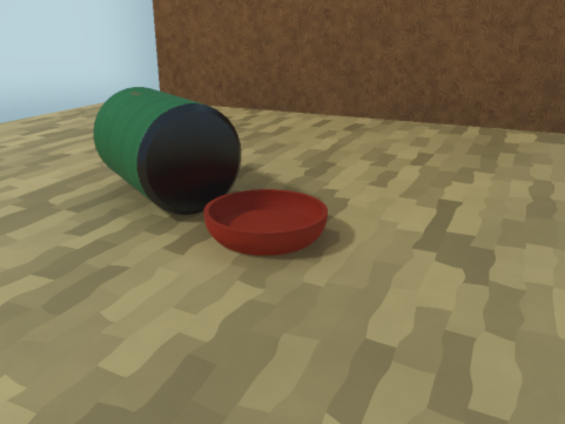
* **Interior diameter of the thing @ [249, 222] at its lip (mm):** 69
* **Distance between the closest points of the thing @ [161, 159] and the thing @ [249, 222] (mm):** 14
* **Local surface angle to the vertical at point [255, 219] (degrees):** 90
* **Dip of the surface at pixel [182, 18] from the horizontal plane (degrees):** 90
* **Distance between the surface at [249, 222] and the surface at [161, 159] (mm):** 68
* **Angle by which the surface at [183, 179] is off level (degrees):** 90
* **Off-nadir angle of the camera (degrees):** 69
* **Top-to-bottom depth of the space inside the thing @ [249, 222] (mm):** 12
